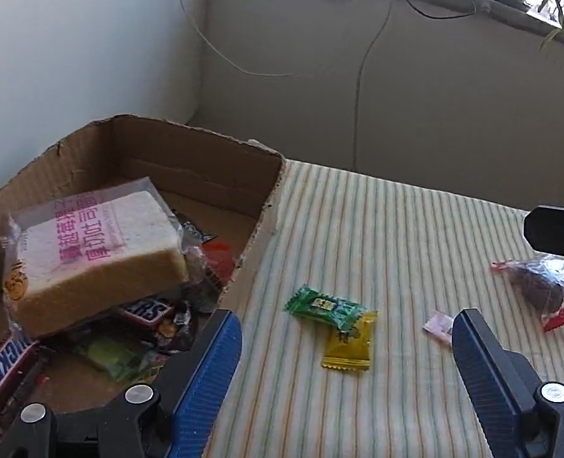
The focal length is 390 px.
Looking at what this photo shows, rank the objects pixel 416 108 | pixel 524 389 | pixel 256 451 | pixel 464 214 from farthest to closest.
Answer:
pixel 416 108 > pixel 464 214 > pixel 256 451 > pixel 524 389

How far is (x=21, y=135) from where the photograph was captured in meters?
0.27

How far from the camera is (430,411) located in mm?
201

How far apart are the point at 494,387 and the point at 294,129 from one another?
2.227ft

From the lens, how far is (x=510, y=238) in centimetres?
32.7

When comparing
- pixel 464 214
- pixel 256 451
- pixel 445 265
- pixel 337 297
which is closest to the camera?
pixel 256 451

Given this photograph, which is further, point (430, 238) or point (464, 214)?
point (464, 214)

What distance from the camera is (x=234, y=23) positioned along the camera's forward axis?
61.3cm

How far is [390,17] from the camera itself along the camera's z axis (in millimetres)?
557

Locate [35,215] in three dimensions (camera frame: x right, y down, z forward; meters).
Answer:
(-0.156, -0.006, 0.211)

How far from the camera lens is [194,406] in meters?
0.08

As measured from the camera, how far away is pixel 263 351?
8.86 inches

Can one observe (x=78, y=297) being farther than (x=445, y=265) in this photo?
No

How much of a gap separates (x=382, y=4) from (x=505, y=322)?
1.730ft

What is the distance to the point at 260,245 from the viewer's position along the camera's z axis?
245 mm

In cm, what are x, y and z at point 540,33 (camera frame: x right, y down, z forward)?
(44.1, -34.7, 51.3)

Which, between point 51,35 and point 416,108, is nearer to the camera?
point 51,35

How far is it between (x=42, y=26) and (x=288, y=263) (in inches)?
11.13

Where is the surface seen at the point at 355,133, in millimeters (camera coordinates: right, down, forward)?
(132, -176, 695)

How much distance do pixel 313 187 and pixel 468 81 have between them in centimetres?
44.0

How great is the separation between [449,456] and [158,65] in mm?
547

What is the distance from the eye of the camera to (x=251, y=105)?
704 millimetres

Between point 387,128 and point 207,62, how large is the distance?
0.35 metres
